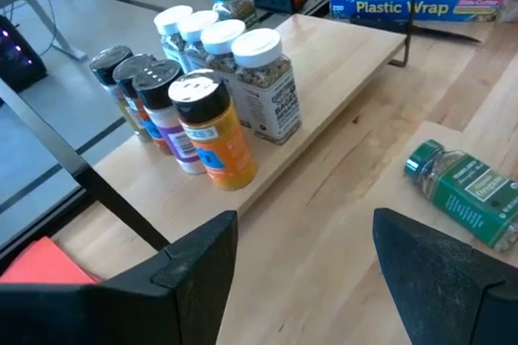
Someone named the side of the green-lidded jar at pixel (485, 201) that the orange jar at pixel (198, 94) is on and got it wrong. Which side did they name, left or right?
Right.

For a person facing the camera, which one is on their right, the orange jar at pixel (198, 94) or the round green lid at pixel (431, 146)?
The orange jar.

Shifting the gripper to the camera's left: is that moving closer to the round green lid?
No.

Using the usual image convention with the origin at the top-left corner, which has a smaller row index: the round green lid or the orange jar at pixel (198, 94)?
The orange jar.

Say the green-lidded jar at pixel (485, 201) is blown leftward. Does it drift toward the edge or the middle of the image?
The middle.

